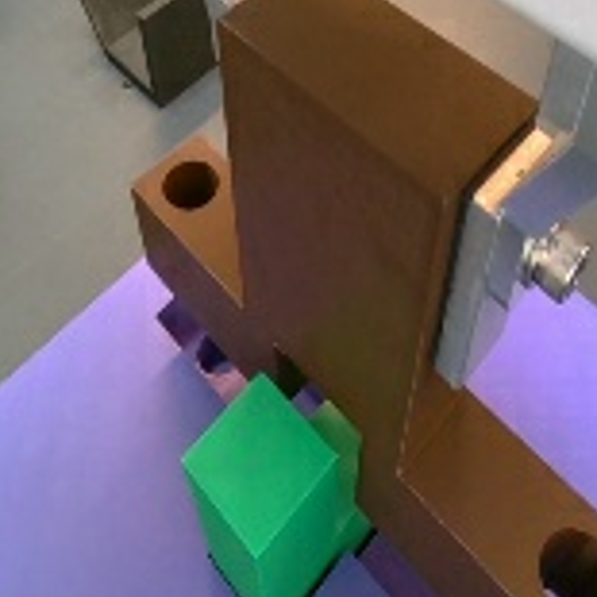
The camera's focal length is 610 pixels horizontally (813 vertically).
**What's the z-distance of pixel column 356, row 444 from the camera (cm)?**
17.1

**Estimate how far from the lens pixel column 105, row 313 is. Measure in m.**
0.252

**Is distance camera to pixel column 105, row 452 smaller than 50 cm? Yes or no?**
yes

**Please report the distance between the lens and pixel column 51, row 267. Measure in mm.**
337

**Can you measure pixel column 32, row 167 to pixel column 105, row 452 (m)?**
0.205

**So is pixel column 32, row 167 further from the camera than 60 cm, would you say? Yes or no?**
no

